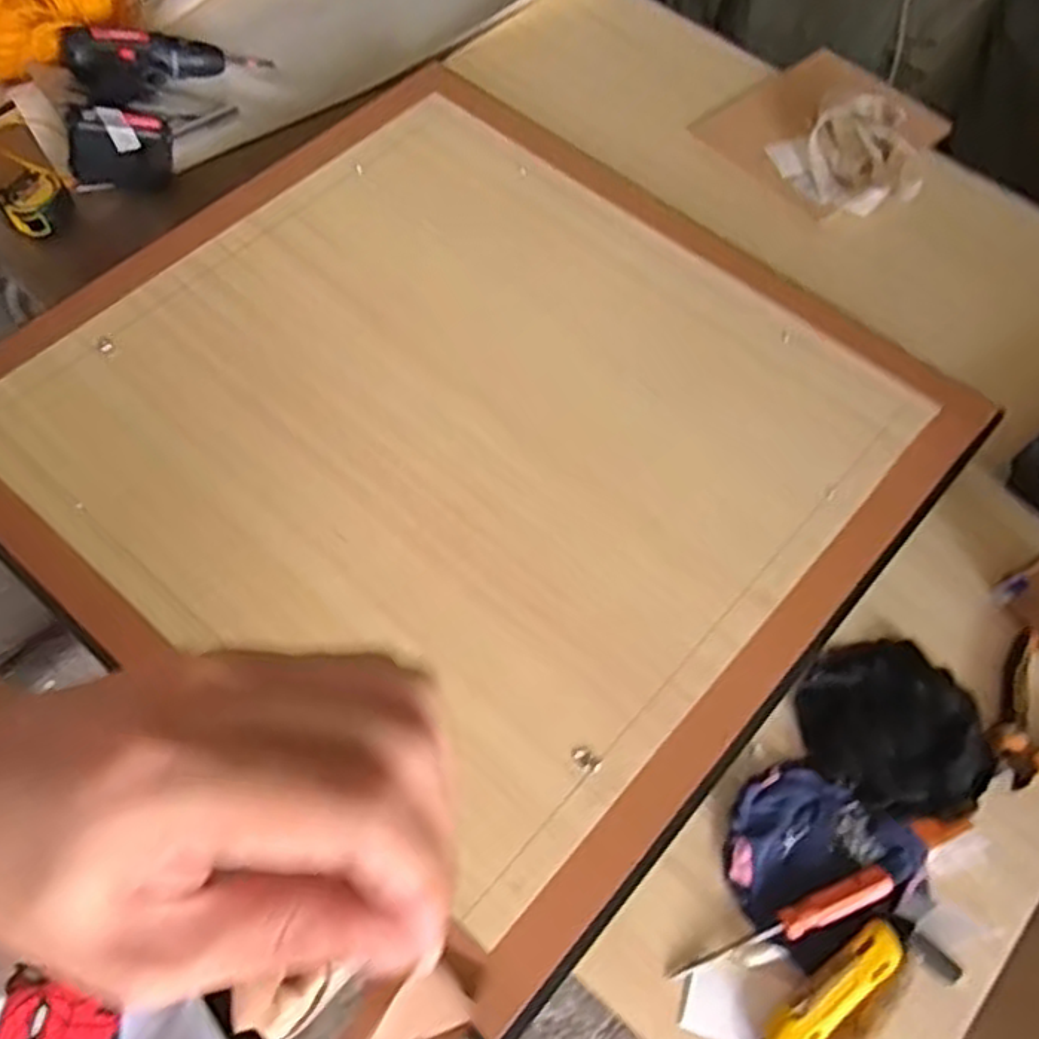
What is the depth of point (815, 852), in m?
0.653
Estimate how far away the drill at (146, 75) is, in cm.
99.0
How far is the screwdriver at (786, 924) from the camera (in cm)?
63.4
